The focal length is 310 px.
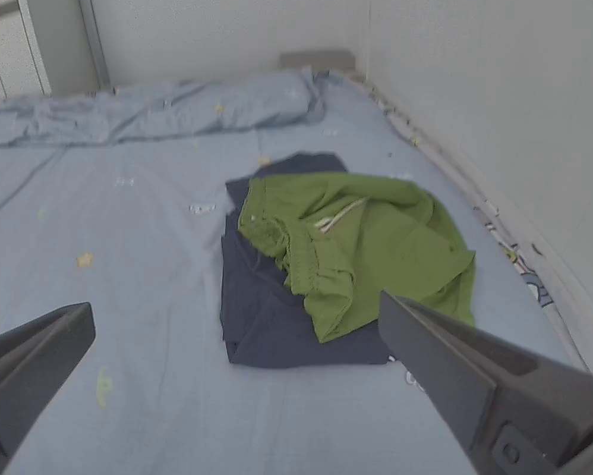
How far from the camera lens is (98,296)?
16.05 inches

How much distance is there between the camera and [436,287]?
39.0cm

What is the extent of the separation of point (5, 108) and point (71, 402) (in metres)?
1.35

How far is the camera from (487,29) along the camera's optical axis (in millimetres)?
454

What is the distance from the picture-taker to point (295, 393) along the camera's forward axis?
0.34 metres

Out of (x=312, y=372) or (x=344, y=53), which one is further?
(x=344, y=53)

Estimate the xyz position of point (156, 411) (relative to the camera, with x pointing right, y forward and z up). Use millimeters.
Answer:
(-143, 313, -203)

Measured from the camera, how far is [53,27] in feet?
3.23

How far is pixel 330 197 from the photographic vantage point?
0.50 meters

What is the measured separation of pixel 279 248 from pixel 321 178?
157 mm

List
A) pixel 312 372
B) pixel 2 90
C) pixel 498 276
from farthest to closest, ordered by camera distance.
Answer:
pixel 2 90 > pixel 498 276 > pixel 312 372

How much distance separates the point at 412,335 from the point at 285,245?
346 millimetres

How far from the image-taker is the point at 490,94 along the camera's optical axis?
508 millimetres

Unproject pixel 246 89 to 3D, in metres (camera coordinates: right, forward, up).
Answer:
(-0.144, 0.866, 0.451)

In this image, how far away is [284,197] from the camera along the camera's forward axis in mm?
528

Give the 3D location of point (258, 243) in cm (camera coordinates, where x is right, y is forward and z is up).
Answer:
(-5.7, 46.8, -1.0)

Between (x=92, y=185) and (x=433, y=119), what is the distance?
34.07 inches

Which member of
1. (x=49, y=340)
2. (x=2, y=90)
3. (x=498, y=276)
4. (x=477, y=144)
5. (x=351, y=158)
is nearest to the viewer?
(x=49, y=340)

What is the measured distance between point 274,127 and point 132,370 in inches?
27.39

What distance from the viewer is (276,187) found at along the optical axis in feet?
1.82

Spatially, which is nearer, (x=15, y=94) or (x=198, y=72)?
(x=15, y=94)

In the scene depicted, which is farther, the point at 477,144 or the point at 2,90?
the point at 2,90

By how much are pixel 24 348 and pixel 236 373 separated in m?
0.33
